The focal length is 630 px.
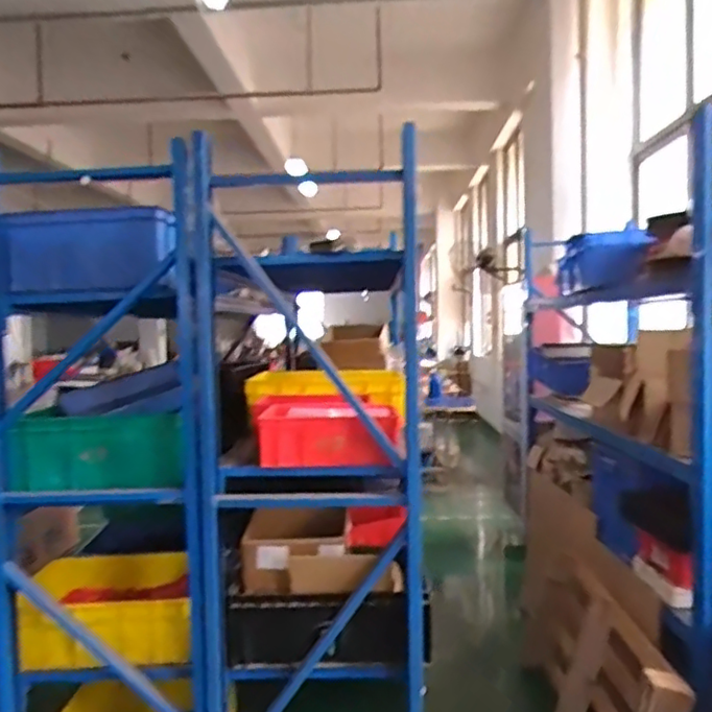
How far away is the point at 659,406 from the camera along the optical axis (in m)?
1.941

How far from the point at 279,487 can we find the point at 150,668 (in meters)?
0.626

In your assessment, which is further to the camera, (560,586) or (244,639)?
(560,586)

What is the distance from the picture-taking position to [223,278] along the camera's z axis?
1.824 meters

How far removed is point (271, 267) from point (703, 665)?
161.6 cm

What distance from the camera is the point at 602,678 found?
2.076 m

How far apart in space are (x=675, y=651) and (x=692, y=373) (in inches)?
31.38

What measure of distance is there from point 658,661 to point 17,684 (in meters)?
1.827

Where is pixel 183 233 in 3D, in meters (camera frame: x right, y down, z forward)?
(-0.475, -0.337, 1.739)

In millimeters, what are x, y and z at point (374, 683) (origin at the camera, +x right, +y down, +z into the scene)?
(50, 895, 1731)

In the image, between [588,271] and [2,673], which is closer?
[2,673]

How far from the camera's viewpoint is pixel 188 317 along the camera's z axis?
180.8 centimetres

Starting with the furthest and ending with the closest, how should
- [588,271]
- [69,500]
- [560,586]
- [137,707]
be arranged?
[560,586] > [588,271] > [137,707] > [69,500]

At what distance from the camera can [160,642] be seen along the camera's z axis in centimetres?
181.7

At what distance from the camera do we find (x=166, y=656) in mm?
1806

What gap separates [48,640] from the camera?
5.657 feet

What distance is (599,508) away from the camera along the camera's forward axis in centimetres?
231.6

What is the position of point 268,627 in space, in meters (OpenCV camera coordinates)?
(-0.244, 0.761, 1.772)

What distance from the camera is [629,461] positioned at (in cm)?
209.9

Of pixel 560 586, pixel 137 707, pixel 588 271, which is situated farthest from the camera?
pixel 560 586

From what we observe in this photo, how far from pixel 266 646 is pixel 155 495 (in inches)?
20.92

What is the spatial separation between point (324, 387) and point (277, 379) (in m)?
0.176

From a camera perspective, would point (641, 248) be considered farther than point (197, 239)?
Yes
